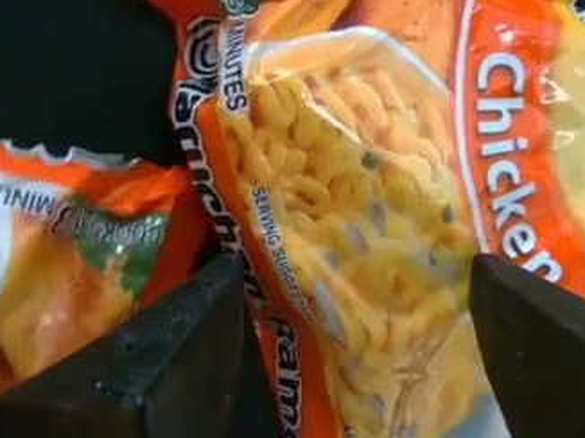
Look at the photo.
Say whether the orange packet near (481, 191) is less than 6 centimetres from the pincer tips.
yes
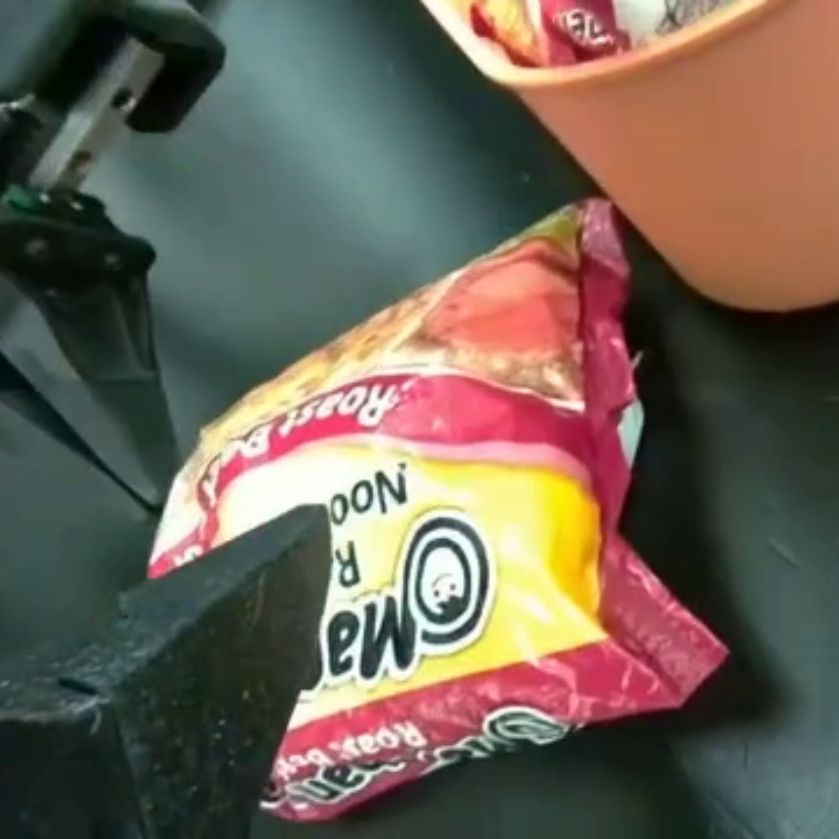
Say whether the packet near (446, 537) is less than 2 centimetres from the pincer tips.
no
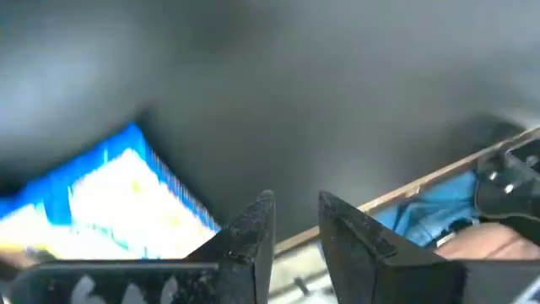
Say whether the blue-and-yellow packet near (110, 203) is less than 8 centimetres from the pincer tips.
no
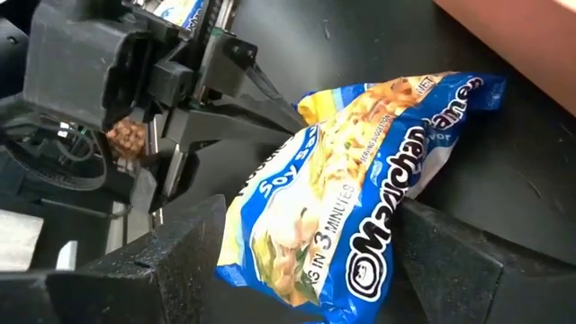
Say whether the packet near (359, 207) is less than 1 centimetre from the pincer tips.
no
